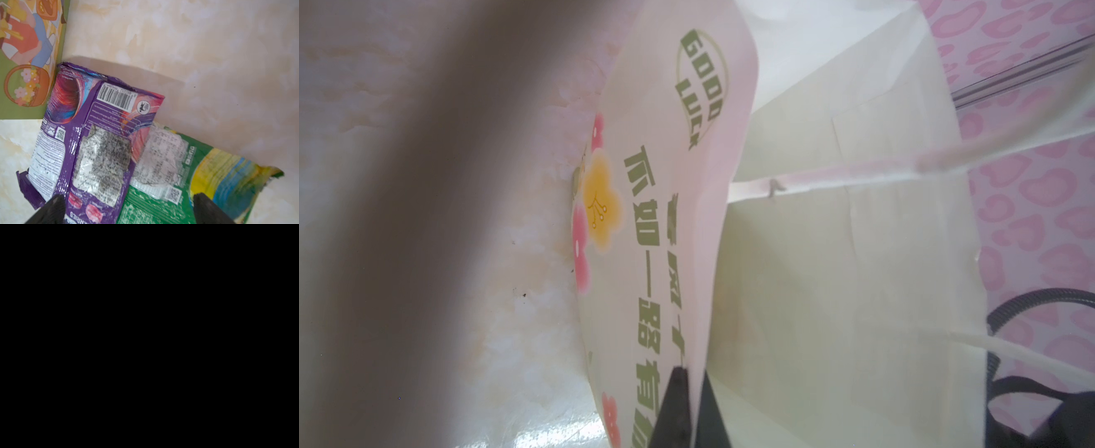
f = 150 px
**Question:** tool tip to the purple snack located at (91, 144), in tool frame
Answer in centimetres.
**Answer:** left by 3.2 centimetres, up by 0.5 centimetres, forward by 5.1 centimetres

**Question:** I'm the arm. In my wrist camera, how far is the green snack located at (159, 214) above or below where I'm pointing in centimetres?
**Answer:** down by 4.4 centimetres

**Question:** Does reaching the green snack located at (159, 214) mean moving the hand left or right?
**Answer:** right

